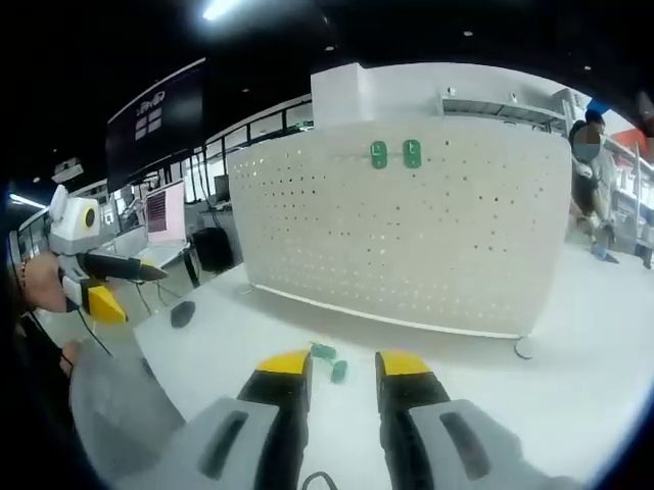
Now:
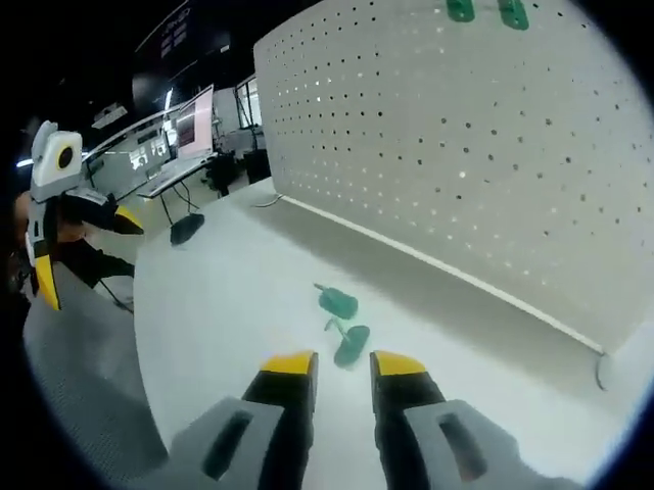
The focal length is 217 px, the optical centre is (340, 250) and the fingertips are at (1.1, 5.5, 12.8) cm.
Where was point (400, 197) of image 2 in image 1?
[355, 280]
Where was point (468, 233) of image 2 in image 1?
[407, 294]
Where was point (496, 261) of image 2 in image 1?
[434, 310]
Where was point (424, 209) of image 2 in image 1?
[373, 285]
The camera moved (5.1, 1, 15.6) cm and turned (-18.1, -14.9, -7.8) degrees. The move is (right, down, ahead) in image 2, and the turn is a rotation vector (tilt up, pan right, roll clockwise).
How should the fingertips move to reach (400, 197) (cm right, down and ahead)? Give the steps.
In image 1: (355, 280)
Lens distortion: too large to triangulate
Estimated depth ~ 25.3 cm
Right of the camera ~ 7.3 cm
Down from the camera ~ -6.5 cm
Offset = (right, down, depth) - fingertips = (7.3, -6.5, 25.3) - (1.1, 5.5, 12.8) = (6.2, -12.0, 12.5) cm
If I closed now, would that point be between the fingertips? no
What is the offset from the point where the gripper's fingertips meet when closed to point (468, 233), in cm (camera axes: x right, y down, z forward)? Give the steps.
In image 1: (407, 294)
Lens distortion: too large to triangulate
Estimated depth ~ 20.8 cm
Right of the camera ~ 14.1 cm
Down from the camera ~ -1.9 cm
Offset = (right, down, depth) - fingertips = (14.1, -1.9, 20.8) - (1.1, 5.5, 12.8) = (13.0, -7.4, 8.0) cm
If I closed now, would that point be between the fingertips? no
